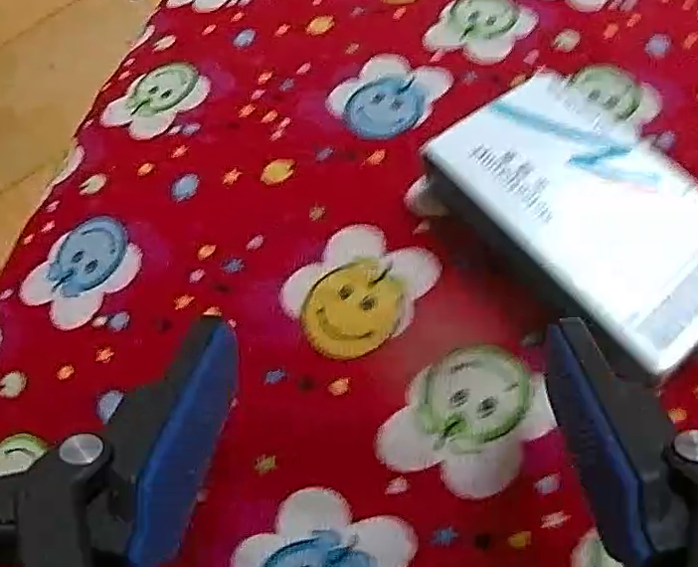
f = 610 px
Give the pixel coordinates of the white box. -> (595, 230)
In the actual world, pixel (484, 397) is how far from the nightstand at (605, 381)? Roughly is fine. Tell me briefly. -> I'd need a view that shows the nightstand, and this one doesn't.
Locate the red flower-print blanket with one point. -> (306, 71)
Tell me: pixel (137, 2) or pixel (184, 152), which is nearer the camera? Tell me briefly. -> Pixel (184, 152) is nearer.
